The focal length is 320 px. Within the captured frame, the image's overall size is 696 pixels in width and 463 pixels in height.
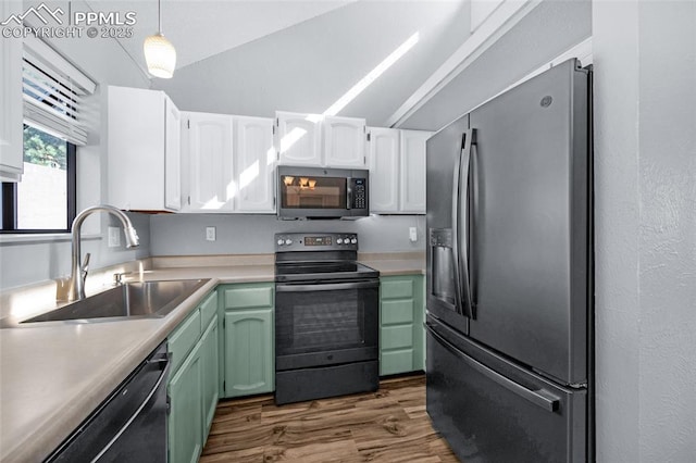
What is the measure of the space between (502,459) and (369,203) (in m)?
1.79

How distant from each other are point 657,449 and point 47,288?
7.62 ft

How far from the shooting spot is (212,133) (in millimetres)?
2369

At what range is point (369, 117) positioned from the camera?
300 centimetres

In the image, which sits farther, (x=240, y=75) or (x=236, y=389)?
(x=240, y=75)

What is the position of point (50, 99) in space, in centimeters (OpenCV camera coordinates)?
(-144, -64, 153)

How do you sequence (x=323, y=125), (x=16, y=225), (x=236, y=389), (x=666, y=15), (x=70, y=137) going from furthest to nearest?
(x=323, y=125) → (x=236, y=389) → (x=70, y=137) → (x=16, y=225) → (x=666, y=15)

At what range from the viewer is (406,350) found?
2.46m

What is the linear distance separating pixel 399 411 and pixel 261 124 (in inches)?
89.7

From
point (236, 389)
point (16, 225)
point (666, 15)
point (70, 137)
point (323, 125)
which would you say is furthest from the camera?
point (323, 125)

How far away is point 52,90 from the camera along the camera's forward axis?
5.06 feet

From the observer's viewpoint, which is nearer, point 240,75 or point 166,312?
point 166,312

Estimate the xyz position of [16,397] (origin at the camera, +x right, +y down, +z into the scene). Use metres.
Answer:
(-0.60, 0.30, 0.57)

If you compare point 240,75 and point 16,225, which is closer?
point 16,225

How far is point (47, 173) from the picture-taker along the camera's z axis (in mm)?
1644

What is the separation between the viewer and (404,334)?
244 cm

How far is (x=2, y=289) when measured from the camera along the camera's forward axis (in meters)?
1.16

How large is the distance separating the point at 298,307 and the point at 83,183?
147cm

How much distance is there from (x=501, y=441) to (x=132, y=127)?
99.0 inches

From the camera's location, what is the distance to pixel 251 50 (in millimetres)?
2682

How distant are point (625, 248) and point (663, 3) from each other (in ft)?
2.56

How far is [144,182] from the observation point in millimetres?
1937

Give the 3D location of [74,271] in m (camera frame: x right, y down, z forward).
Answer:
(-1.20, 0.17, 1.39)
